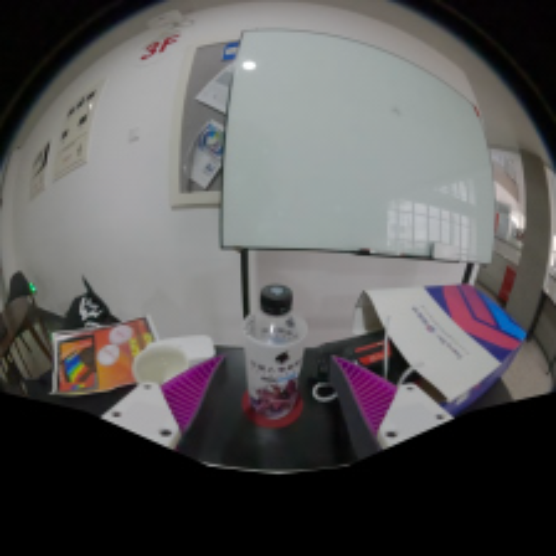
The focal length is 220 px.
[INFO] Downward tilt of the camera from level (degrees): 24 deg
